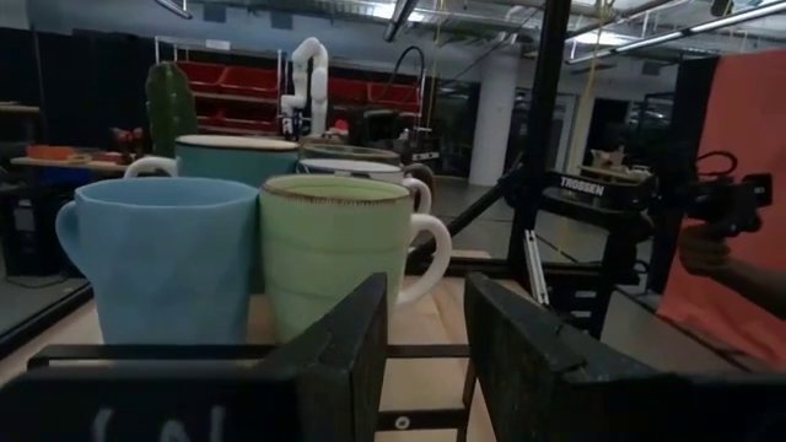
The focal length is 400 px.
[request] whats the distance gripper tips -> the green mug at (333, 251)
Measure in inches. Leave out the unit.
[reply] 4.0
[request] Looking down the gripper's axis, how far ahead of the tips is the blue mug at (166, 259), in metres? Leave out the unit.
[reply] 0.074
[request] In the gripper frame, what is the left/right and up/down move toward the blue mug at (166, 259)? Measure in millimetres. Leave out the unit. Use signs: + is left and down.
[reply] (120, 24)
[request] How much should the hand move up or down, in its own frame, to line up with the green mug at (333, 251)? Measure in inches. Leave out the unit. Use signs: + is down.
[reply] 1.0
